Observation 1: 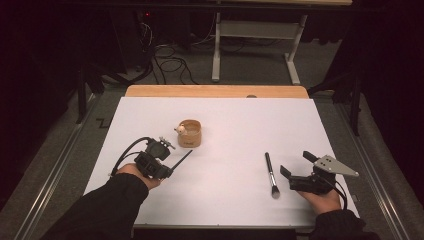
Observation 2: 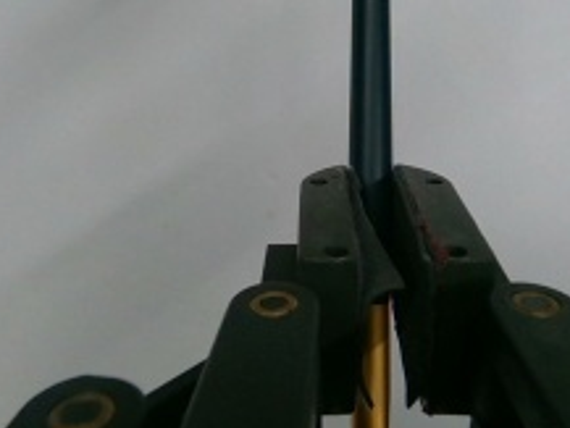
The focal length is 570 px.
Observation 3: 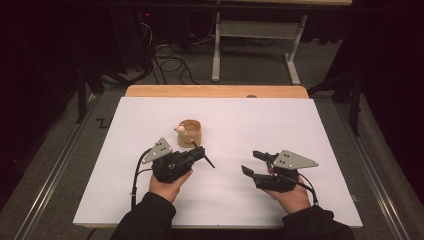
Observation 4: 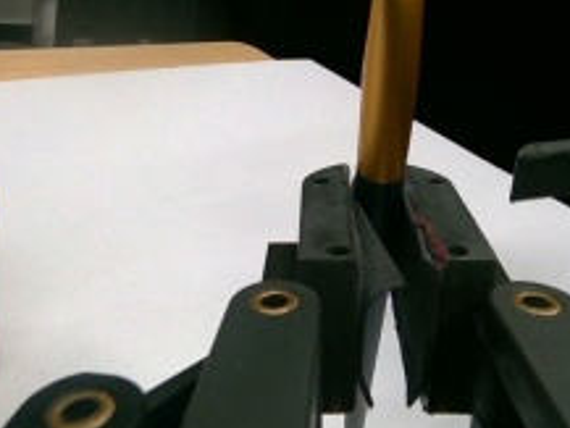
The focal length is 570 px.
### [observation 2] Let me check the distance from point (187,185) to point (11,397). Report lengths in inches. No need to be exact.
3

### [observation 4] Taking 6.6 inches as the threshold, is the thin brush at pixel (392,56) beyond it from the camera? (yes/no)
no

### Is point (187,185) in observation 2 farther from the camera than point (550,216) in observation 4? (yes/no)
no

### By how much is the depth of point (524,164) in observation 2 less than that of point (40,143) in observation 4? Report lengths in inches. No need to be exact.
7

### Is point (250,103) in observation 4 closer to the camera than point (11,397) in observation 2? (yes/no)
no

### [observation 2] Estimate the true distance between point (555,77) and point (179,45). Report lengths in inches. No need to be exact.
5

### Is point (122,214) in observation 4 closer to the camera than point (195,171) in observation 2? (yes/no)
no

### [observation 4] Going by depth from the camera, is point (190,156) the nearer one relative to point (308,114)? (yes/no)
yes

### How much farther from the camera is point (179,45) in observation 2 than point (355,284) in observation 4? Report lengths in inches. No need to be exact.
4

